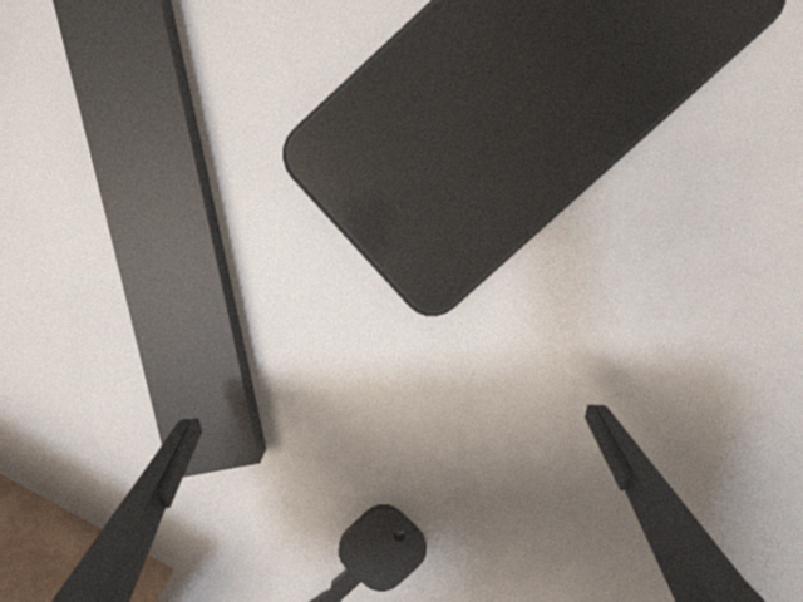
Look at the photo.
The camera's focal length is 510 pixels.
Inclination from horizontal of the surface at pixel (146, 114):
0 degrees
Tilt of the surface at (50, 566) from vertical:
0 degrees
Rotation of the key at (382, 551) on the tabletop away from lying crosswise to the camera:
43 degrees
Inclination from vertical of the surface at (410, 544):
89 degrees
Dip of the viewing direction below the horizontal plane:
81 degrees
